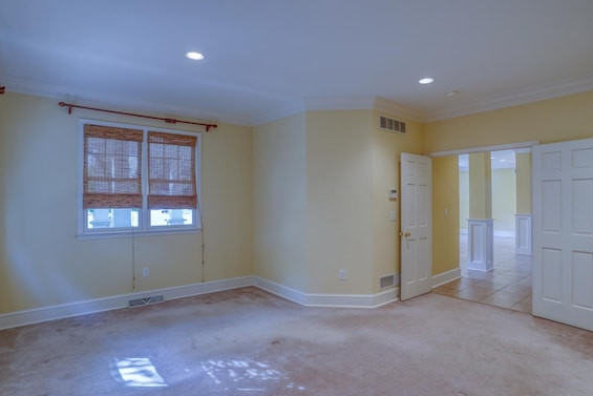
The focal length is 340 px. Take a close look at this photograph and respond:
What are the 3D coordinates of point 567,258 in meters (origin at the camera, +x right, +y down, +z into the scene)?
(2.97, 0.67, 3.64)

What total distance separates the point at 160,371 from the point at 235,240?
2.76 metres

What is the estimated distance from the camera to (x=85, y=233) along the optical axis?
13.8 ft

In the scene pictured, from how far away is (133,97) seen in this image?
434cm

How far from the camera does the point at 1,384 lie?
2.55 m

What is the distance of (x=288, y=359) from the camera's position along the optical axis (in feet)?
9.57

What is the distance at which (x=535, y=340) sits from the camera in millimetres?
3250

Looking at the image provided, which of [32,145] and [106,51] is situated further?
[32,145]

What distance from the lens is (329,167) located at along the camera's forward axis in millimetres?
4421

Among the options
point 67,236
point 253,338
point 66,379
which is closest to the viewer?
point 66,379

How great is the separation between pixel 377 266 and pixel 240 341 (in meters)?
2.02

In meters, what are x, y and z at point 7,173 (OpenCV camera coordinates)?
(-3.18, -0.27, 3.75)

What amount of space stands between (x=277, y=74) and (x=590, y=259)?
380 centimetres

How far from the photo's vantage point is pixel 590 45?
9.34ft

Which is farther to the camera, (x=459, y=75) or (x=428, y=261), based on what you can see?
(x=428, y=261)

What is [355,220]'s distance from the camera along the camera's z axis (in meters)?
4.39

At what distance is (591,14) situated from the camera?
2.35m

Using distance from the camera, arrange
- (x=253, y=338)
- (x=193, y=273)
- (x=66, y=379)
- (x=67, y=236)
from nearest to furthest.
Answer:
(x=66, y=379)
(x=253, y=338)
(x=67, y=236)
(x=193, y=273)

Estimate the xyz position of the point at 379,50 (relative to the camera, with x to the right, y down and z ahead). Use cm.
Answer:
(74, -131, 298)

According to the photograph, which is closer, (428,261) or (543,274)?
(543,274)

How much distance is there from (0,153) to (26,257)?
118cm

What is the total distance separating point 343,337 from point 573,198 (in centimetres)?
289

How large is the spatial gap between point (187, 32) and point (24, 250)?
3.14 metres
